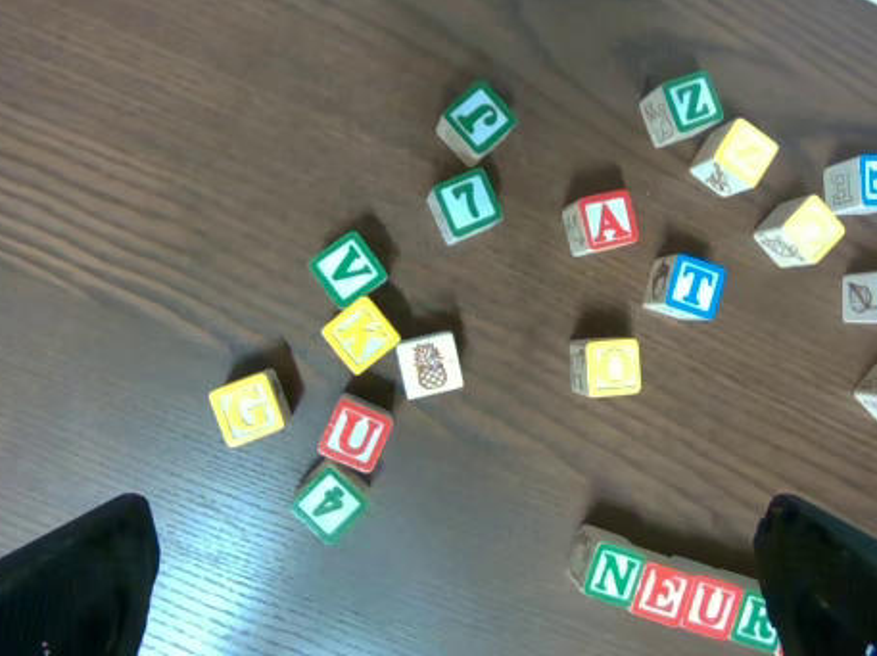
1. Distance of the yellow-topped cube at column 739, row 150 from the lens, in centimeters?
Roughly 35.0 cm from the viewpoint.
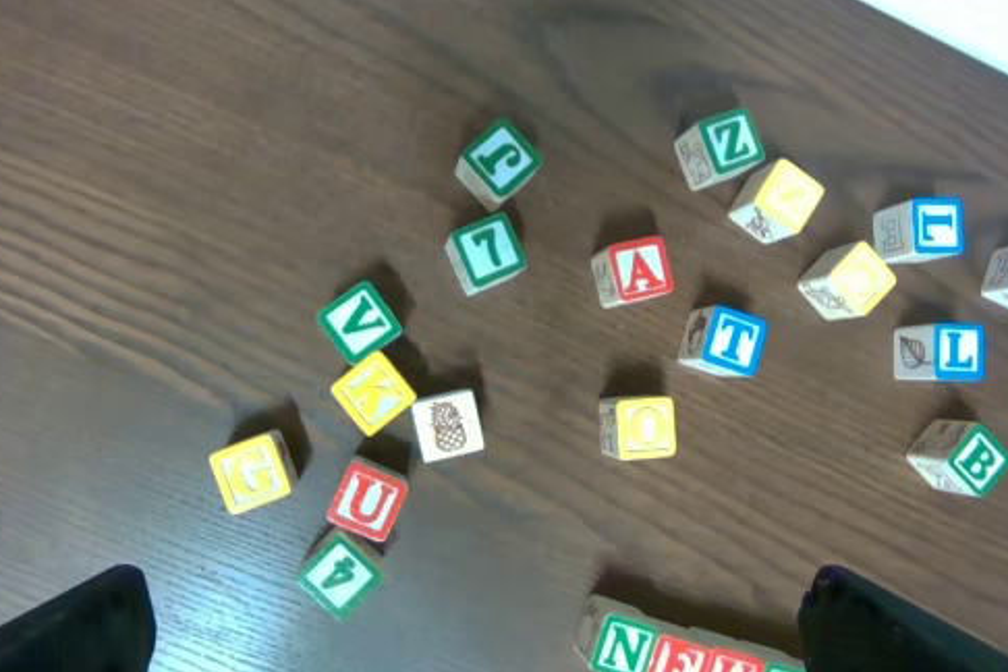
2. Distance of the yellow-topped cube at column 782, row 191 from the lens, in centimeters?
Roughly 35.0 cm from the viewpoint.
